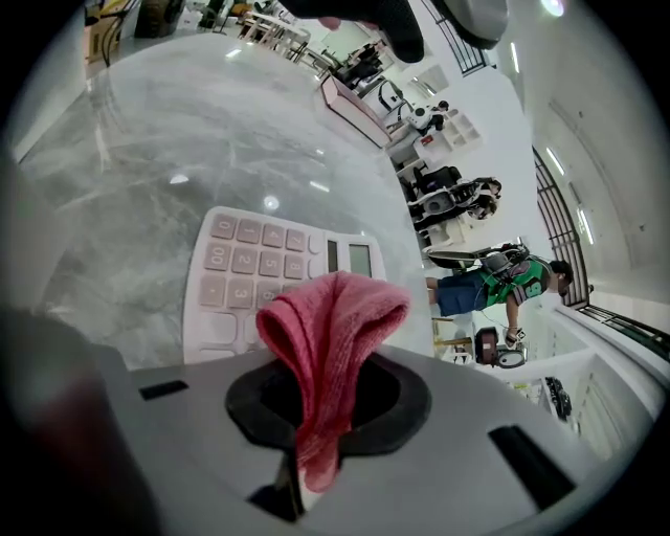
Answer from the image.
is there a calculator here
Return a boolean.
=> true
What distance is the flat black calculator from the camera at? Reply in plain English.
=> I'd need a view that shows the flat black calculator, and this one doesn't.
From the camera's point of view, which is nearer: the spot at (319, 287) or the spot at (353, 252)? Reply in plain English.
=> Looking at the spot at (319, 287) and the spot at (353, 252), the camera sits closer to the spot at (319, 287).
